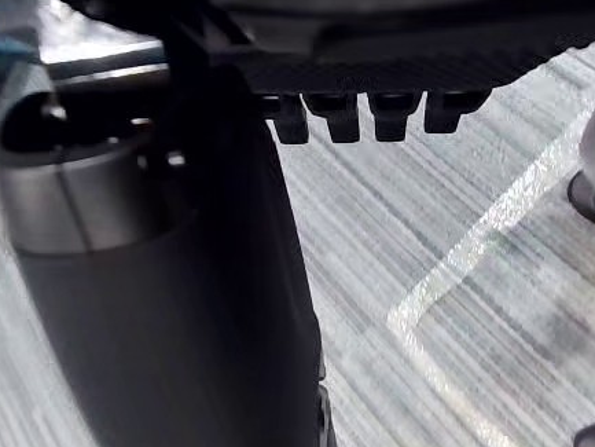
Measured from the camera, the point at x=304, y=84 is 74 millimetres away.
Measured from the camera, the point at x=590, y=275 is 476 millimetres away.
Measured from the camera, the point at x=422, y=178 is 588 millimetres away.
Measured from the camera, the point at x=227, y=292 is 71 millimetres away.
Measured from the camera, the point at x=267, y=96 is 96 millimetres away.
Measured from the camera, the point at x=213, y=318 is 71 millimetres away.
